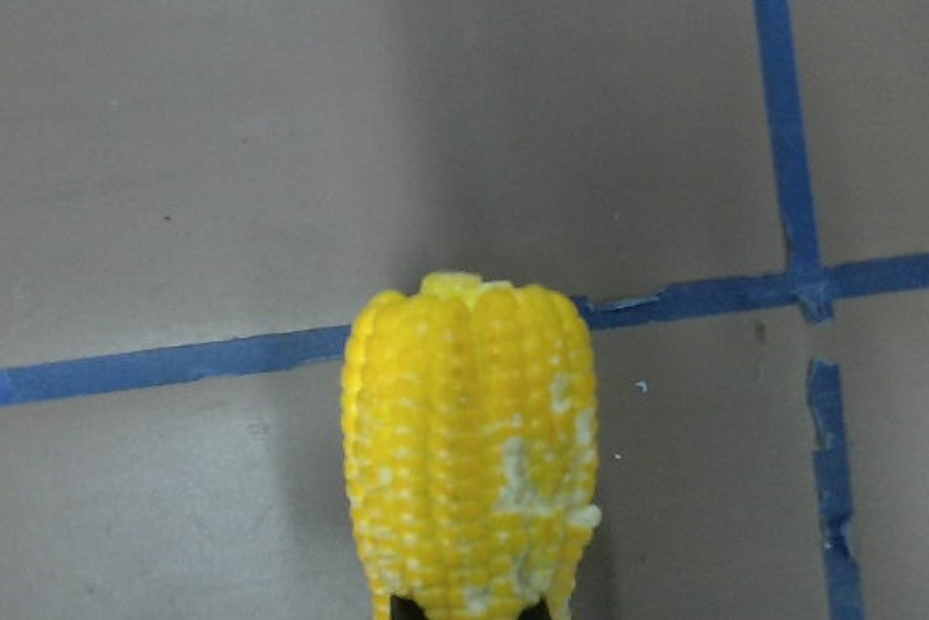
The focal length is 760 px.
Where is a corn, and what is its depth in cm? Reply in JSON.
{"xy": [470, 380], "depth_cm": 14.9}
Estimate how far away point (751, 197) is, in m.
0.225
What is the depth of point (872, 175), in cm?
22.6
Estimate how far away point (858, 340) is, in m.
0.227
